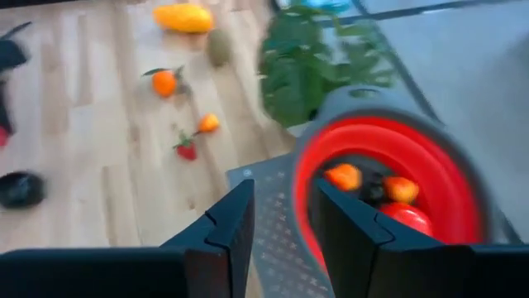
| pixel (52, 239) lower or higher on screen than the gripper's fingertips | lower |
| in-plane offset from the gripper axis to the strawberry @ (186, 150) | left: 0.14 metres, down: 0.10 metres |
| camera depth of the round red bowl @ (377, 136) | 0.31 metres |
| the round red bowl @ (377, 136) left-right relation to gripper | right |
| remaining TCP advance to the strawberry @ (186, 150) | 0.32 metres |
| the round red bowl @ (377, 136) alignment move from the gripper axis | right: 0.12 metres, down: 0.04 metres |
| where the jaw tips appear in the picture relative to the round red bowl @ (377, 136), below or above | below |
